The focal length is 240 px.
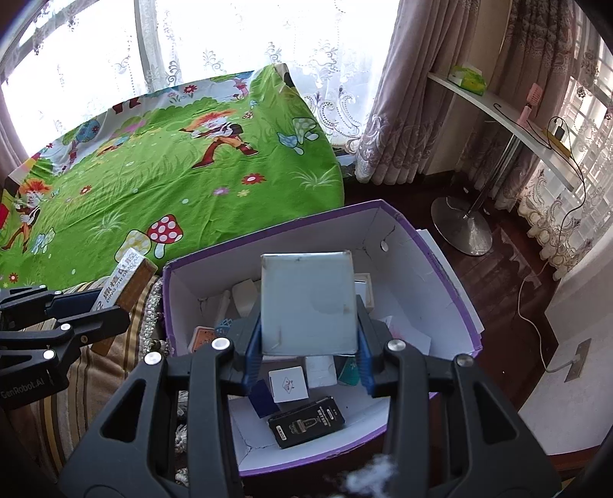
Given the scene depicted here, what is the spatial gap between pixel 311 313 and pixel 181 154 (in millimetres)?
428

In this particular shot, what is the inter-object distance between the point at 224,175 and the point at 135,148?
30.8cm

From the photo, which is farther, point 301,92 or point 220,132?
point 301,92

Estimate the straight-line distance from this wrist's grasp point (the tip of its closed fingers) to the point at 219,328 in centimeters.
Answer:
17.3

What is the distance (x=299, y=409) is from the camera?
217mm

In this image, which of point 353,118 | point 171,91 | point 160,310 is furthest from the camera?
point 353,118

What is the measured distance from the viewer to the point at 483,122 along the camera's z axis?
99.0 centimetres

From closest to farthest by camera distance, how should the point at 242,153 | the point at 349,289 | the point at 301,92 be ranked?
the point at 349,289
the point at 242,153
the point at 301,92

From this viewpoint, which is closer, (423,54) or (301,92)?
(423,54)

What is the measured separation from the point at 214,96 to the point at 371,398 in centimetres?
77.3

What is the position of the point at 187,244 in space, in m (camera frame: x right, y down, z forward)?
(-0.152, 0.009, 0.263)

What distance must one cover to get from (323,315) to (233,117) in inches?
21.23

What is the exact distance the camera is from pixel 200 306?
31.4 centimetres

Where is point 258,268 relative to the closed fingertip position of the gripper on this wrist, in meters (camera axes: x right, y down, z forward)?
(-0.073, 0.005, 0.190)

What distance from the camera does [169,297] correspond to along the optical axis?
22.1 cm

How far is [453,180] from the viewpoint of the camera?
1.38 meters

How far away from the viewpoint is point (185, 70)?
0.54 meters

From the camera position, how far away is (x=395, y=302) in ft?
1.13

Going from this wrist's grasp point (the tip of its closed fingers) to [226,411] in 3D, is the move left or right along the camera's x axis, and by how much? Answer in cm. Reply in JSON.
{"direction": "left", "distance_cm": 2.6}

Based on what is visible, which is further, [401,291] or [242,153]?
[242,153]

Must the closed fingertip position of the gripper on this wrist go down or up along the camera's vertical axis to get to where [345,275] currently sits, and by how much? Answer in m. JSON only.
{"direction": "up", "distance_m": 0.021}

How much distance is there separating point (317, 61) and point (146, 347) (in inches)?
36.97

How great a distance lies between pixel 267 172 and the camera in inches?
13.76

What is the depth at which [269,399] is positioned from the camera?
23.4cm

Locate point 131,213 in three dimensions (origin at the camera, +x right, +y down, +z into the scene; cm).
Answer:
(-28.1, -3.9, 29.2)

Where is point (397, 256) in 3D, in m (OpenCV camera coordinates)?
(0.126, 0.026, 0.327)

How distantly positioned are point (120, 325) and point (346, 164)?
4.090ft
